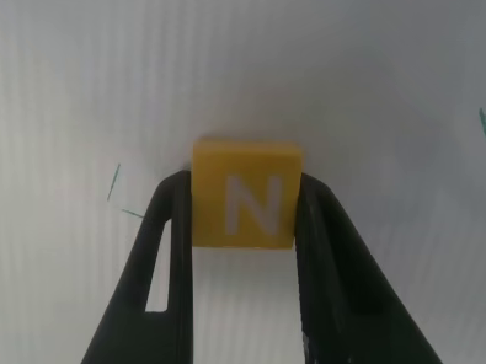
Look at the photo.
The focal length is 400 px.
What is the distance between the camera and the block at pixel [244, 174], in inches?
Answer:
Estimated at 4.5 inches.
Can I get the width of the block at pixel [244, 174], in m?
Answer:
0.030 metres wide.
